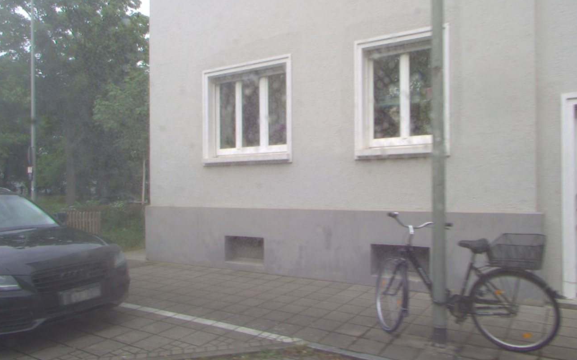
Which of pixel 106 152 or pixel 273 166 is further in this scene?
pixel 106 152

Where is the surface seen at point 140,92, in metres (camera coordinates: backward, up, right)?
(-16.70, 3.14, -5.53)

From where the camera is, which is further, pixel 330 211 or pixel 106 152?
pixel 106 152

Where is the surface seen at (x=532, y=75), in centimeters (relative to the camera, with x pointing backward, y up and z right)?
(-500, 116, 282)

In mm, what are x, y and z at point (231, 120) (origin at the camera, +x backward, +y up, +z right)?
(-8239, 1063, -1047)

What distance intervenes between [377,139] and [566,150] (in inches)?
91.8

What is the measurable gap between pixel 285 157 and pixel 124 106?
38.5 feet

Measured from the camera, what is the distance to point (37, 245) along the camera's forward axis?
4.35 m

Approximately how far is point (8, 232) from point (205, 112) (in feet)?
12.5

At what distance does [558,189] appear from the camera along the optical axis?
4962mm

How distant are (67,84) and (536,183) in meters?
24.1

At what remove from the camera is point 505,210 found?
515 centimetres

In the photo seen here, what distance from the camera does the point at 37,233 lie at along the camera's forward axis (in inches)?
184

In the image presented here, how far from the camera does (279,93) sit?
767 centimetres

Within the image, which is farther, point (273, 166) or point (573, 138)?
point (273, 166)

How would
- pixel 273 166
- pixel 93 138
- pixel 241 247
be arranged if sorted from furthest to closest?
pixel 93 138
pixel 241 247
pixel 273 166

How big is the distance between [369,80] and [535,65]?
2.14 meters

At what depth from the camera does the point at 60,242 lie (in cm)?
456

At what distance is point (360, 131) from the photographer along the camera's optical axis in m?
6.19

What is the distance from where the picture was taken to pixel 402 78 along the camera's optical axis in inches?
239

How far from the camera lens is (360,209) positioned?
6.10 metres

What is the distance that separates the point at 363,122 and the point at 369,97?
40 centimetres

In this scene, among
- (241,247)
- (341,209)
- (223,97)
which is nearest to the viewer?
(341,209)
